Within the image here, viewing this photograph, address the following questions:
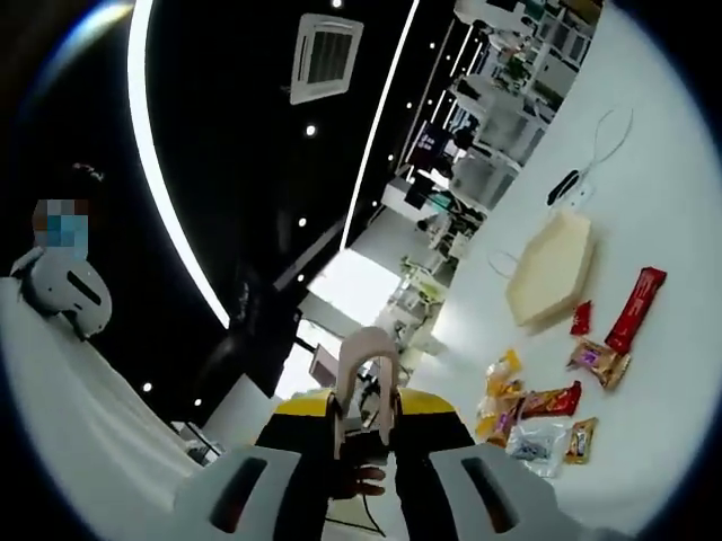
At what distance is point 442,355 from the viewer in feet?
2.009

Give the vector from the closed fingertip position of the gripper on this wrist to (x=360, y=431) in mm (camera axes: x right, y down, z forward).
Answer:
(-16, 120, 109)

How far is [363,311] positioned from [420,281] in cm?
167.3

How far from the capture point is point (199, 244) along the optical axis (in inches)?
88.73

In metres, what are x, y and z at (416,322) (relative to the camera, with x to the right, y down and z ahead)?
(1.038, 0.860, 4.643)

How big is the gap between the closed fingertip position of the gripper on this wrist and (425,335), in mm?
604

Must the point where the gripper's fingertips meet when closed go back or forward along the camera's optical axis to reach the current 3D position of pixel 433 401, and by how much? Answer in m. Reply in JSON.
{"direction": "back", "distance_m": 0.044}

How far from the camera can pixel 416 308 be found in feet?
15.201

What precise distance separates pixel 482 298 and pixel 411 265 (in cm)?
338.5

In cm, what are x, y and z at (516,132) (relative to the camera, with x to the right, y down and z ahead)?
(106.5, -104.1, 118.9)

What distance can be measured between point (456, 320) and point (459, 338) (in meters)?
0.118

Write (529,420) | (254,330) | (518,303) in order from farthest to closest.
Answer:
(254,330) > (518,303) > (529,420)

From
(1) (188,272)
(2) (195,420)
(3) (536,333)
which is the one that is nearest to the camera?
(3) (536,333)

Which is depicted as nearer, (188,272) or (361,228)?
(188,272)

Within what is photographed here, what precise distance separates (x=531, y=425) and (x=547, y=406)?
0.112 ft

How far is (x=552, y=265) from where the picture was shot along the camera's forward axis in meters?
0.308

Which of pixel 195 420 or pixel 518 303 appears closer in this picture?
pixel 518 303

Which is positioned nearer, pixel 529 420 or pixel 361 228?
pixel 529 420

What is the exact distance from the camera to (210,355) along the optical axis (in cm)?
319.3

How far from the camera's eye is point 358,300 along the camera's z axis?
533.9 centimetres

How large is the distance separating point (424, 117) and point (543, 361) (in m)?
6.511

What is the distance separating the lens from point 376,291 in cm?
548.8

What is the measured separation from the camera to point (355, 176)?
4465 mm

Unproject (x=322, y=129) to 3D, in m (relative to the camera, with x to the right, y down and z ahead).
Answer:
(-0.599, -2.120, 2.830)

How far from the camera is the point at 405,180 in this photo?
18.883 ft

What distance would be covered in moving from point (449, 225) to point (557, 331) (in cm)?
384.1

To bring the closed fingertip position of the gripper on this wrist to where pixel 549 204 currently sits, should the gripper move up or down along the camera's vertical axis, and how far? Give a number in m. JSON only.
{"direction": "up", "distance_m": 0.221}
